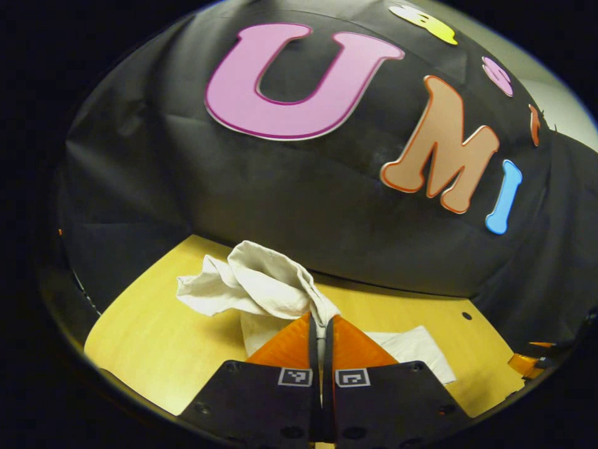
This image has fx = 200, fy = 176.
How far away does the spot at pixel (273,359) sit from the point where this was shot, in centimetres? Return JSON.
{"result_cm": 7.6}
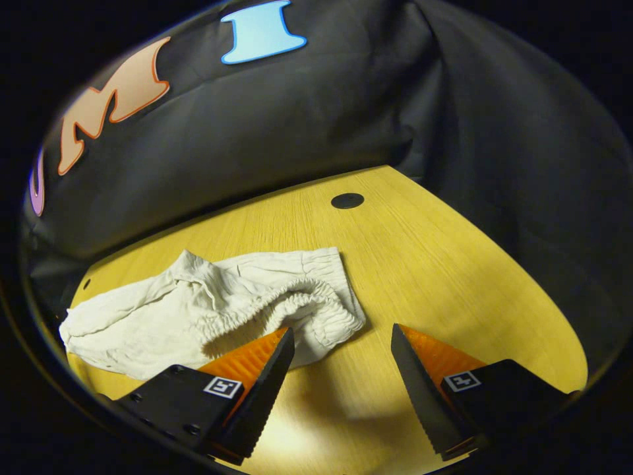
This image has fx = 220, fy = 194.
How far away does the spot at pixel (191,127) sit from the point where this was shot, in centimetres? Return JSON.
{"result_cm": 29.1}
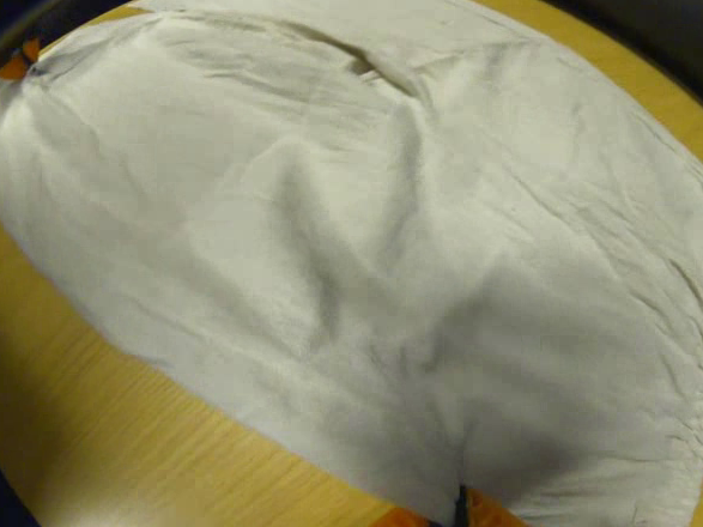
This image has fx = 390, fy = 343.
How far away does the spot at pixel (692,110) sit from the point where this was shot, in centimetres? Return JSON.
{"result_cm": 26.6}
